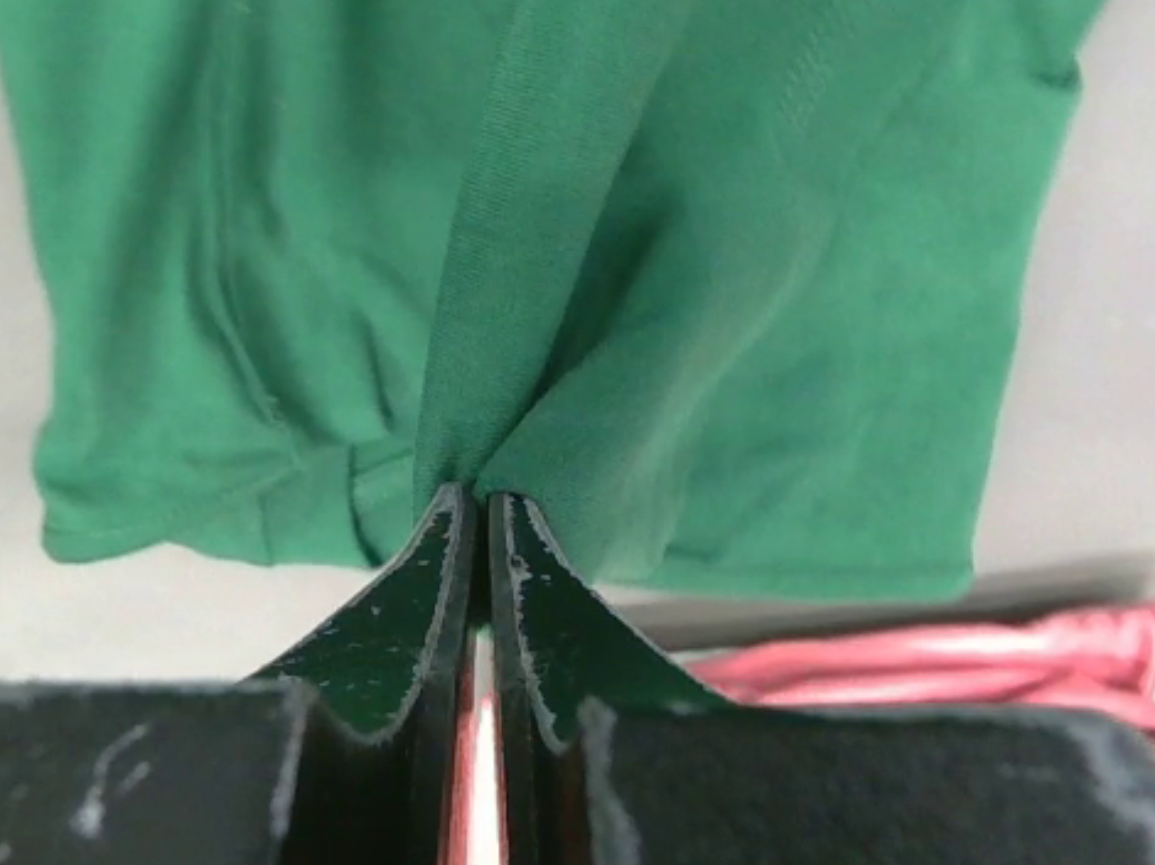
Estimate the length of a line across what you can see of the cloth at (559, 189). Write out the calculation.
Real size ≈ 23.1 cm
Opposite edges: (28, 189), (1045, 189)
Size in pixels = 1045 − 28 = 1017 px
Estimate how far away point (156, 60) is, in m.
0.182
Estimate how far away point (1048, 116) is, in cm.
22.0
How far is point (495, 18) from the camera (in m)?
0.195
